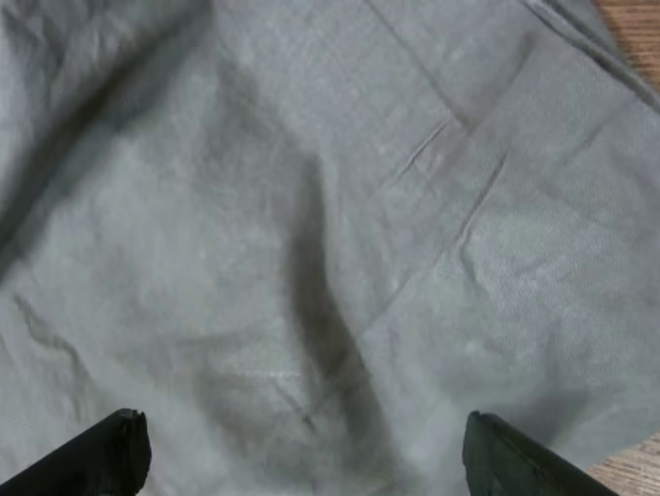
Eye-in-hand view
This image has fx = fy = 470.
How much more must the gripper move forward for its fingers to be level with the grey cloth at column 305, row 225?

99 mm

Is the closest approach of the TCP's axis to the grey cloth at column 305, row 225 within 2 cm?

Yes

